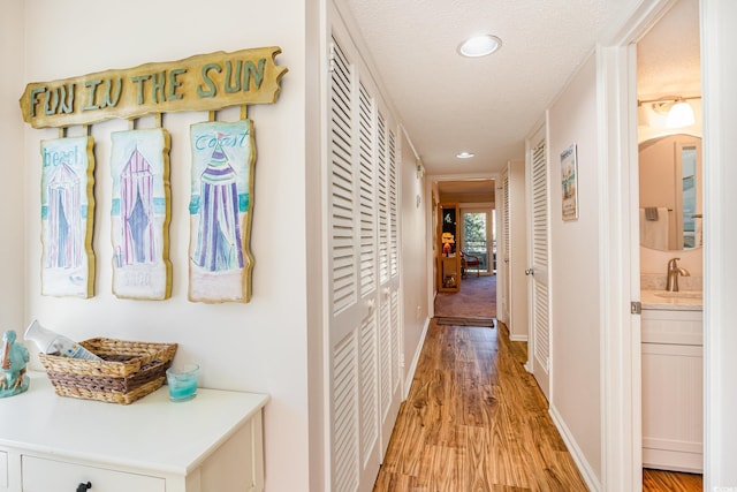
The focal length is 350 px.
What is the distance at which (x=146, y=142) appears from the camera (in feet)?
3.84

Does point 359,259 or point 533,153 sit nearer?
point 359,259

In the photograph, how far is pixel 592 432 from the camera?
180cm

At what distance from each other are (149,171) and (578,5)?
172cm

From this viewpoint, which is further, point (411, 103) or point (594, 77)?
point (411, 103)

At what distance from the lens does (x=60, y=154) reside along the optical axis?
1.28 m

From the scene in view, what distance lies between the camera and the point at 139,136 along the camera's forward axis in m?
1.18

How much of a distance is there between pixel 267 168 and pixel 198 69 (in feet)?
1.33

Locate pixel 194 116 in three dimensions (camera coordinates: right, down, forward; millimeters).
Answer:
(-574, -424, 1150)

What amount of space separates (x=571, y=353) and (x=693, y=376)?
0.55 metres

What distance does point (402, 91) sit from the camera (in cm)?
217

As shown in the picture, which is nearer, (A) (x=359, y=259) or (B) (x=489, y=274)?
(A) (x=359, y=259)

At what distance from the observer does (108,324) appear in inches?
49.3

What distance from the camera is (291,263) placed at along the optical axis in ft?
3.47

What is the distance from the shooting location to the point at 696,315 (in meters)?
1.80

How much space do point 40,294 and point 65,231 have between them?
0.92ft

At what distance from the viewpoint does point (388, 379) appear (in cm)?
220

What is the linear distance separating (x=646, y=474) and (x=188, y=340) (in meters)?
2.39

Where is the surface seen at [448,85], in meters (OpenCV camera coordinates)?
(0.47, -0.95, 2.07)

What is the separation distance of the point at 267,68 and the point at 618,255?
1.64 metres

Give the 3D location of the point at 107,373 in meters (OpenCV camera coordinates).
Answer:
(-0.76, 0.37, 1.01)

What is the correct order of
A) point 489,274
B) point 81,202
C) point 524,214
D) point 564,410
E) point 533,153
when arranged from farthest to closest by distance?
point 489,274 > point 524,214 > point 533,153 > point 564,410 > point 81,202

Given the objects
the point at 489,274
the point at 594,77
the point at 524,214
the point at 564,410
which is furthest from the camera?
the point at 489,274
